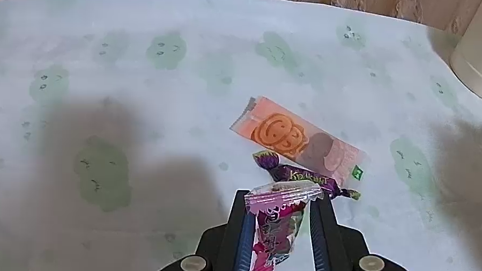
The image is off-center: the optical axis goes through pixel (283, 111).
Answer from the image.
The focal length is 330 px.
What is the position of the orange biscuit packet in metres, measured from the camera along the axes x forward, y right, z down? (0.287, -0.016, 0.006)
